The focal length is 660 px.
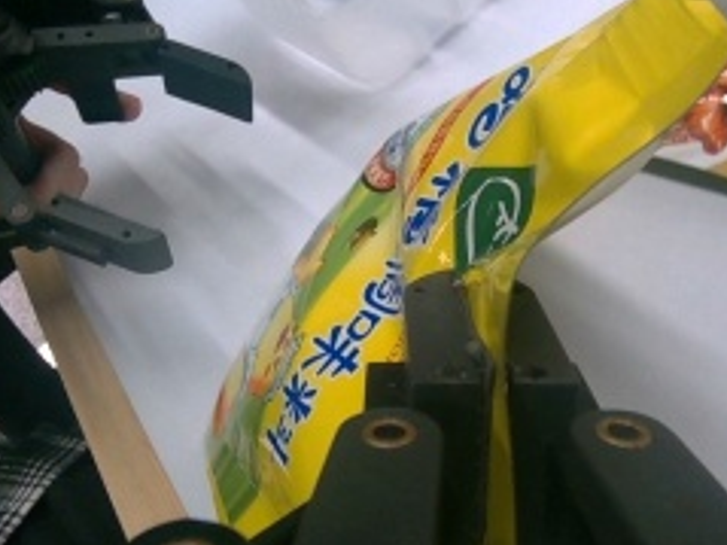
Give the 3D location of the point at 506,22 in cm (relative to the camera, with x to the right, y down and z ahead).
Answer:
(6.6, -11.5, 30.3)

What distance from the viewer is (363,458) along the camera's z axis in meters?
0.066

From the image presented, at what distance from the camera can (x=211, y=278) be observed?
29.6cm

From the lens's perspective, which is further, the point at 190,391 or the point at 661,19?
the point at 190,391

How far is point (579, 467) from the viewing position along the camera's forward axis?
6.5cm

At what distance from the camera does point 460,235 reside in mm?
114

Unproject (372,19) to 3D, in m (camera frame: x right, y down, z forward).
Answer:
(0.004, -0.106, 0.279)

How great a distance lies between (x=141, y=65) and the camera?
0.873 ft

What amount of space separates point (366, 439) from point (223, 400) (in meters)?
0.170

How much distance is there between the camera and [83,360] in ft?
1.033

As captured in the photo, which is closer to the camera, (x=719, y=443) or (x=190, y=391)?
(x=719, y=443)

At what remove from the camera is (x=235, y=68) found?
0.864ft

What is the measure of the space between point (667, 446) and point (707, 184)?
17.4 centimetres

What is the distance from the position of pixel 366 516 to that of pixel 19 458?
1.195 ft

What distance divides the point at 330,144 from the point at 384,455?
0.256 m

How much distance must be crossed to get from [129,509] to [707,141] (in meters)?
0.252

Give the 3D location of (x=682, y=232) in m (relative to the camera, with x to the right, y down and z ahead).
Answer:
(0.103, -0.013, 0.207)

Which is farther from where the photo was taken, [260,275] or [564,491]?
[260,275]

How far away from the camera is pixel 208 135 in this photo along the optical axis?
0.360 metres

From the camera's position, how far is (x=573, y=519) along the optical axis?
6.8 cm

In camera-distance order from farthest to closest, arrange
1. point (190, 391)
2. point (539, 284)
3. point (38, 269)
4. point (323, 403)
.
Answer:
point (38, 269)
point (190, 391)
point (539, 284)
point (323, 403)

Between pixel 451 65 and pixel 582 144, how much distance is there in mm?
225

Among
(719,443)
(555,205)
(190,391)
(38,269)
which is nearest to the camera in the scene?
(555,205)
